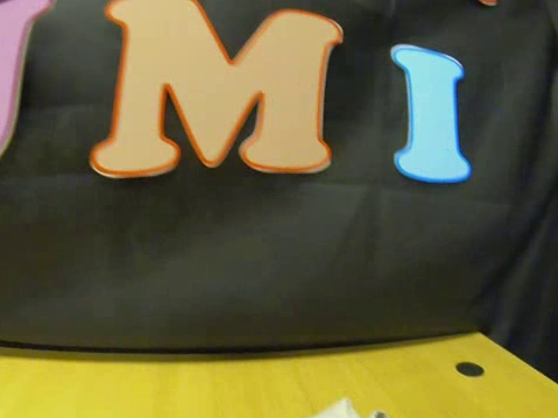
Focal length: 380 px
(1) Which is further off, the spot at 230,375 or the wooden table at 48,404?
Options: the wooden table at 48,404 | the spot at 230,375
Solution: the spot at 230,375
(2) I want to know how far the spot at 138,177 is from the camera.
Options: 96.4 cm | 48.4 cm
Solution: 48.4 cm
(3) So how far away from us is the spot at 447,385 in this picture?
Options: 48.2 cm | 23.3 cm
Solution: 48.2 cm
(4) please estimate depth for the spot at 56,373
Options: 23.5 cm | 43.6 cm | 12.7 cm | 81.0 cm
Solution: 43.6 cm
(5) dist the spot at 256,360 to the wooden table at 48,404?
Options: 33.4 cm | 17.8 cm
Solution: 33.4 cm
